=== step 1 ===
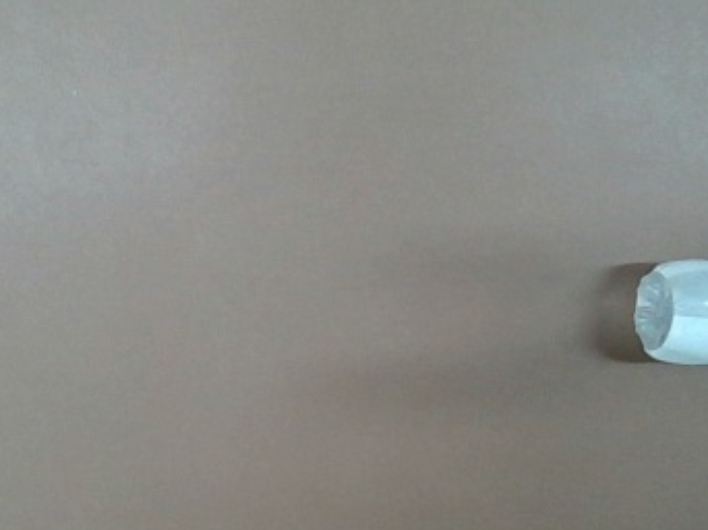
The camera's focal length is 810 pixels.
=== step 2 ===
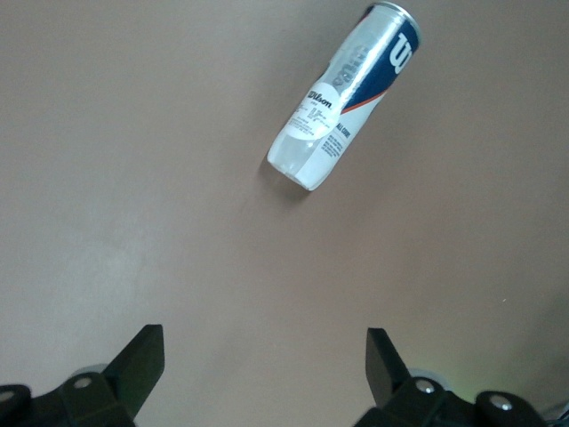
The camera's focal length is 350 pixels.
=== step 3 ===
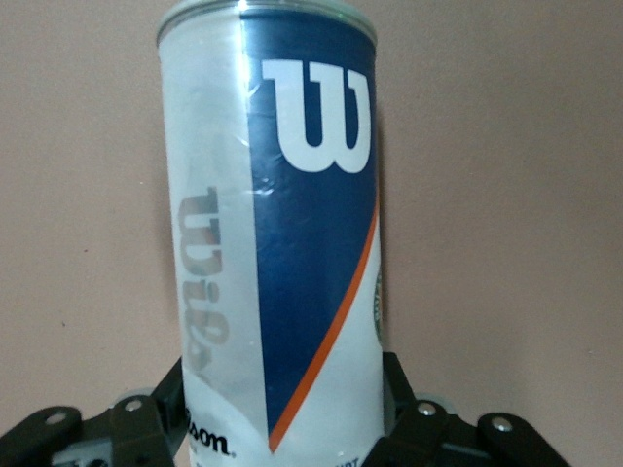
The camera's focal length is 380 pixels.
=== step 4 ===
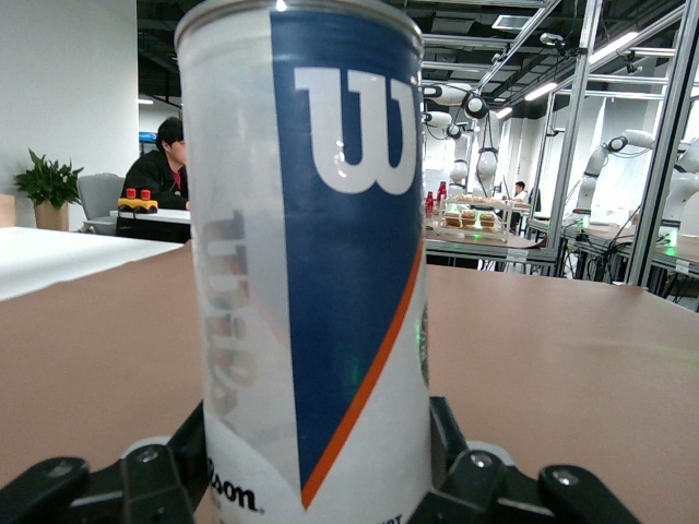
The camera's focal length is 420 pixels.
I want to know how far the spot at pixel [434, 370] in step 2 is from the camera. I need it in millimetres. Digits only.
563
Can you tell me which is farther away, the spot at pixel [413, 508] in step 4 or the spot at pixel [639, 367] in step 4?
spot at pixel [639, 367] in step 4
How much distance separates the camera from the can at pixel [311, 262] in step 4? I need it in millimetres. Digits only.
105
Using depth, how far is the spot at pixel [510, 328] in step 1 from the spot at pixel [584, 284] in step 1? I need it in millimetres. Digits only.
65
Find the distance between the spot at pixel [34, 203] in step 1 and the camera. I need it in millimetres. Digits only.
580
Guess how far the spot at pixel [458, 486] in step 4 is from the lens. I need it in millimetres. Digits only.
99
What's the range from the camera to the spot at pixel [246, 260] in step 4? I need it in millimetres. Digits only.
107
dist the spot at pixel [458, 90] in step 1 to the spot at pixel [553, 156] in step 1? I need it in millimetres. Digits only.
87
